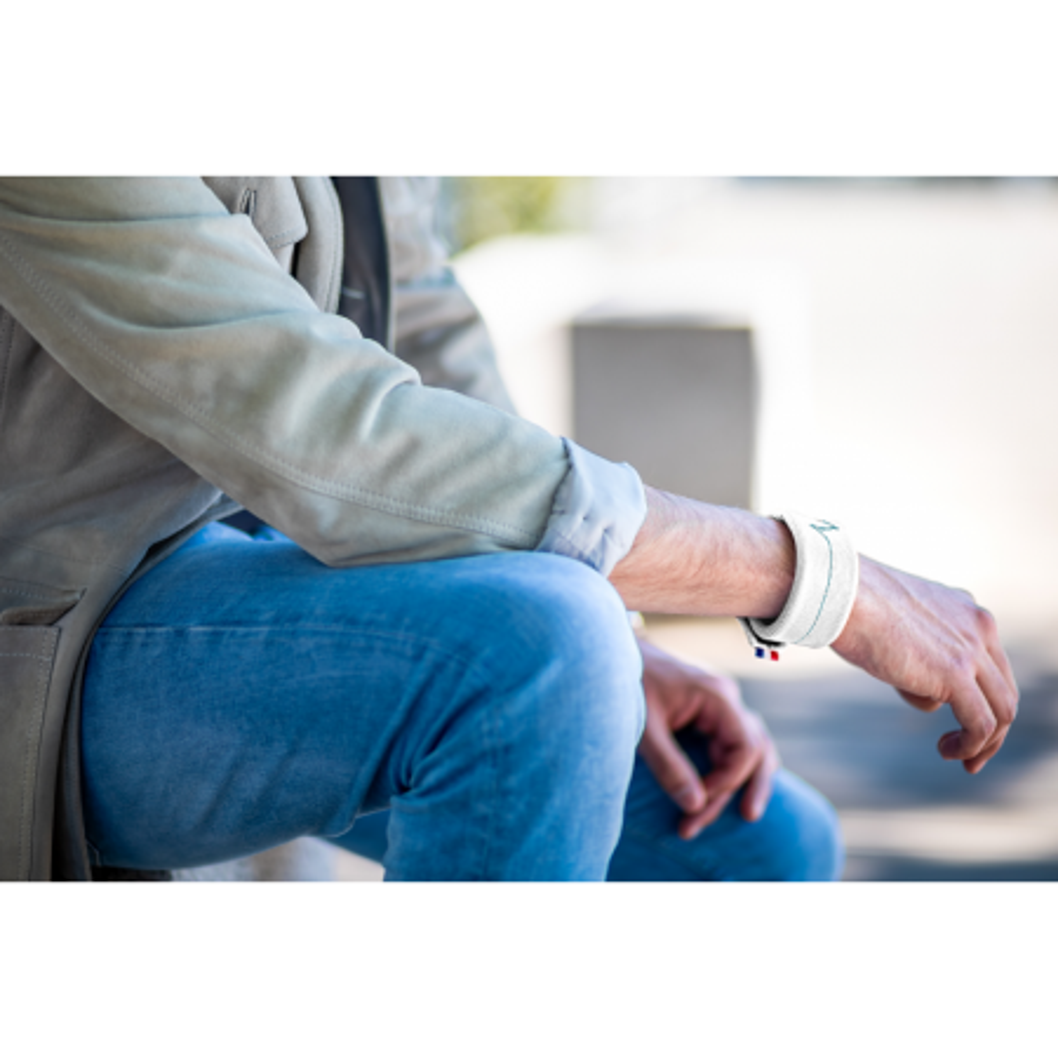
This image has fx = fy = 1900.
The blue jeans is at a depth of 102.3 cm.
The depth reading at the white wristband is 111.8 cm.
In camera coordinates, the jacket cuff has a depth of 106.4 cm.
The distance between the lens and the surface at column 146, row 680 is 107.7 cm.
